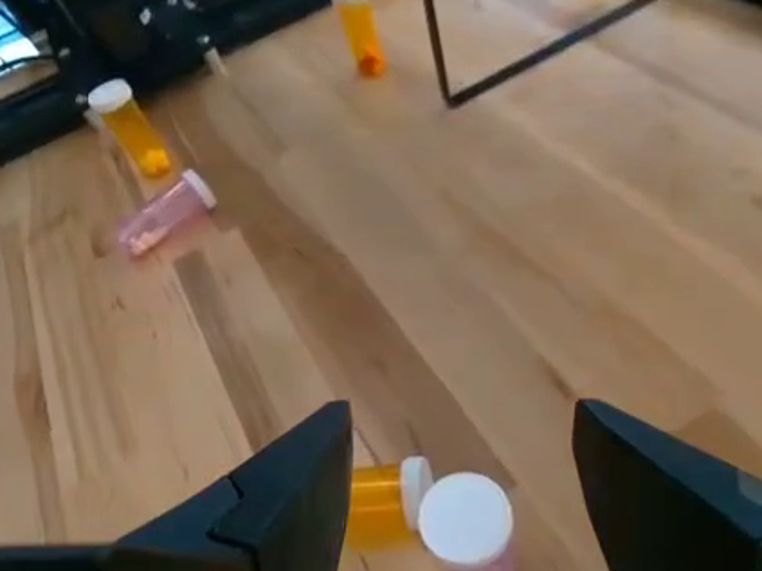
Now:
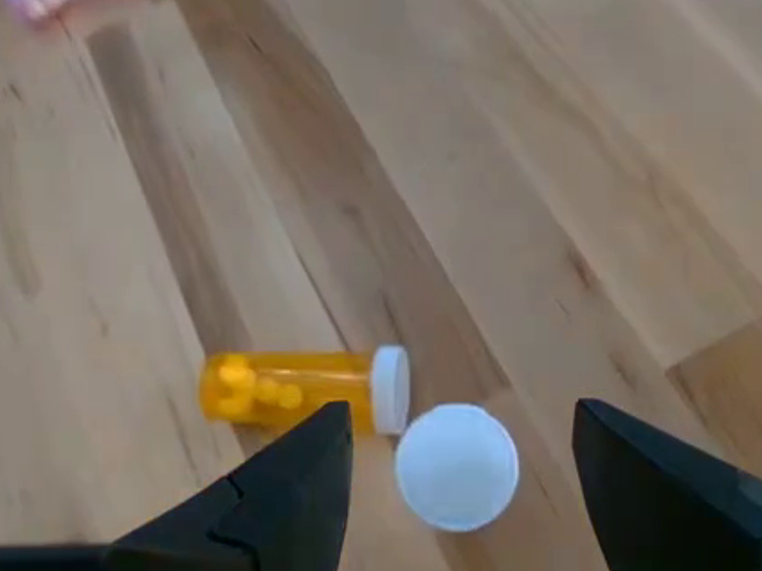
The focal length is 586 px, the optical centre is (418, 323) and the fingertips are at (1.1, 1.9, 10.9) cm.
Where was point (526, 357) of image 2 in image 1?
[525, 454]
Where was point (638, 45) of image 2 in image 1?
[585, 219]
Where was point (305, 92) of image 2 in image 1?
[337, 281]
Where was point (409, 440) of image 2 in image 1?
[425, 510]
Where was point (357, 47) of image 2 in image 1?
[374, 245]
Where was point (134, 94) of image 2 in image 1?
[208, 296]
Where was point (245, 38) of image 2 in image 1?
[291, 249]
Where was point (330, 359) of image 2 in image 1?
[365, 472]
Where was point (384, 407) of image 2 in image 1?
[412, 507]
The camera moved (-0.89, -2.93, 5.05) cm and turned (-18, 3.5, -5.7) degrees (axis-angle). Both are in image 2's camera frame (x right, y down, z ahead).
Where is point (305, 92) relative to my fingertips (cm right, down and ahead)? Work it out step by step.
Same point in image 1: (337, 281)
Lens distortion: small
Corrected for the turn = (337, 281) rotated by (18, -3.5, 5.7) degrees = (307, 73)
Parallax in y = 73 − 92 = -19 px
Pixels from centre = 73 − 323 = -250 px
Depth = (focal length × move down − pixels from centre × move ahead) ÷ parallax = (586 × (-2.93) − (-250) × 5.05) ÷ (-19) = (-1716.98 − (-1262.5)) ÷ (-19) = -454.48 ÷ (-19) = 23.9 cm
Right of the camera = (x − centre x) × depth ÷ focal length = (305 − 418) × 23.9 ÷ 586 = -4.6 cm
Down from the camera = (y − centre y) × depth ÷ focal length = (92 − 323) × 23.9 ÷ 586 = -9.4 cm
Offset = (right, down, depth) − fingertips = (-4.6, -9.4, 23.9) − (1.1, 1.9, 10.9) = (-5.7, -11.3, 13.0) cm
Would closing now pinch that exact spot? no
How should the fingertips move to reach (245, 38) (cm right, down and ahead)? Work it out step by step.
Same point in image 1: (291, 249)
Lens distortion: small
Corrected for the turn = (291, 249) rotated by (18, -3.5, 5.7) degrees = (257, 28)
Parallax in x = 257 − 245 = 12 px
Pixels from centre = 257 − 418 = -161 px
Depth = (focal length × move right − pixels from centre × move ahead) ÷ parallax = (586 × (-0.89) − (-161) × 5.05) ÷ 12 = (-521.54 − (-813.05)) ÷ 12 = 291.51 ÷ 12 = 24.3 cm
Right of the camera = (x − centre x) × depth ÷ focal length = (245 − 418) × 24.3 ÷ 586 = -7.2 cm
Down from the camera = (y − centre y) × depth ÷ focal length = (38 − 323) × 24.3 ÷ 586 = -11.8 cm
Offset = (right, down, depth) − fingertips = (-7.2, -11.8, 24.3) − (1.1, 1.9, 10.9) = (-8.3, -13.7, 13.4) cm
Would closing now pinch that exact spot? no
